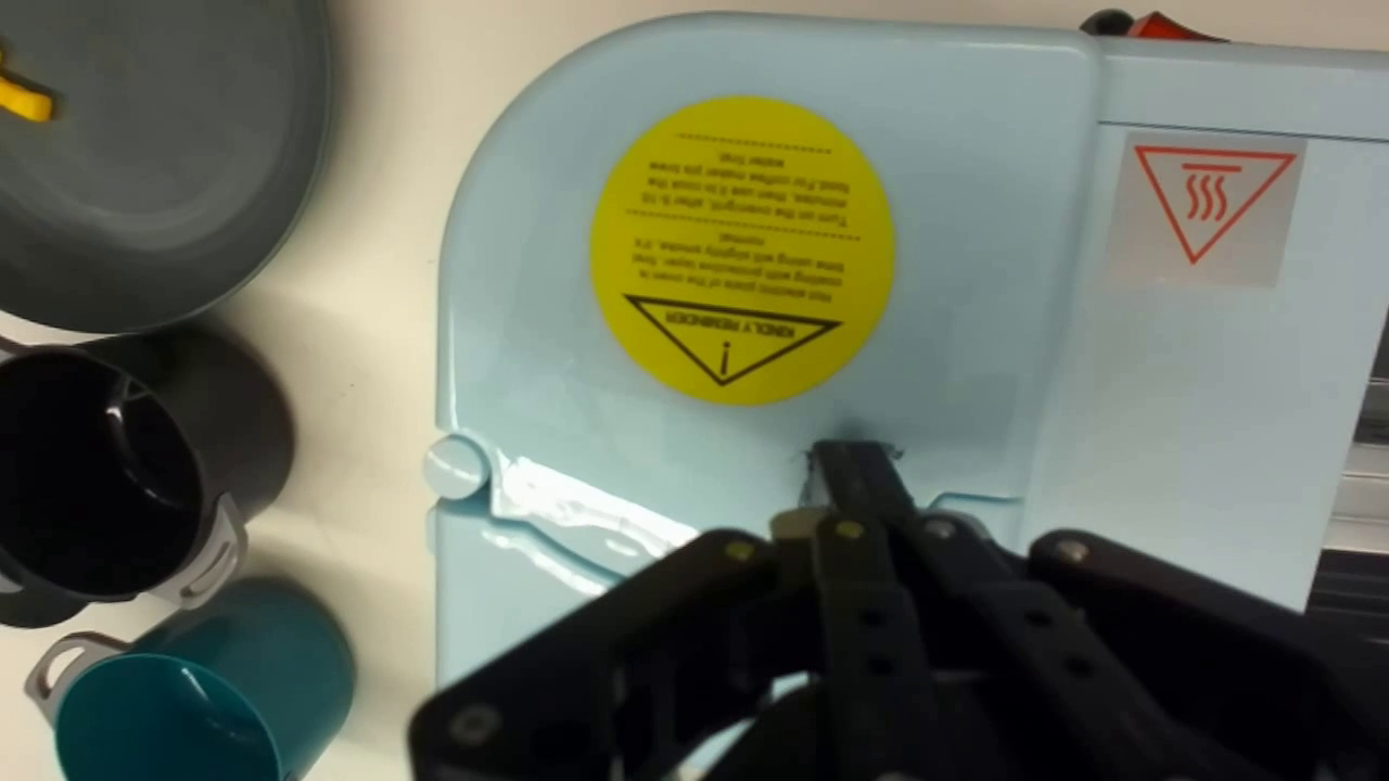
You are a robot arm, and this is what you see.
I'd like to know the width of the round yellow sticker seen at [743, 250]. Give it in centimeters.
Approximately 7 centimeters.
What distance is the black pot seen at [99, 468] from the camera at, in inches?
Close to 16 inches.
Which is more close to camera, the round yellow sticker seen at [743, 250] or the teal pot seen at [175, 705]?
The closer one is the round yellow sticker.
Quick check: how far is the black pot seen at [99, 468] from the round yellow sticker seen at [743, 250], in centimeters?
It's about 40 centimeters.
